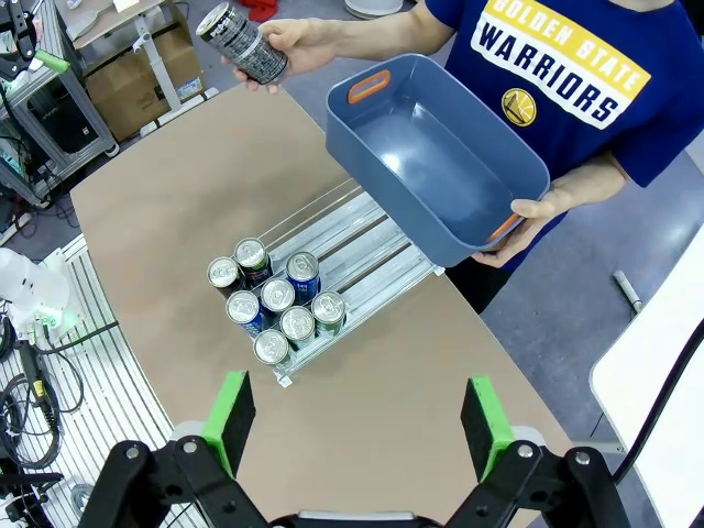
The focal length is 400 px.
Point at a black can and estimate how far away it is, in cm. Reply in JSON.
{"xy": [226, 30], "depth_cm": 37.0}
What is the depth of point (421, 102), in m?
0.580
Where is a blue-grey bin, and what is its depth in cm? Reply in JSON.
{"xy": [438, 160], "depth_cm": 57.5}
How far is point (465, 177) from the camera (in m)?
0.567
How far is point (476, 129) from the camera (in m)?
0.531
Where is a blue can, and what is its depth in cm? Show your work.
Pixel: (301, 266)
Edge pixels: (288, 279), (318, 276)
Apparent size = sqrt((318 - 288)^2 + (279 - 276)^2) = 30 px
Actual size ≈ 4.6 cm
Distance = focal length * actual size / apparent size = 400 * 4.6 / 30 = 61.3 cm
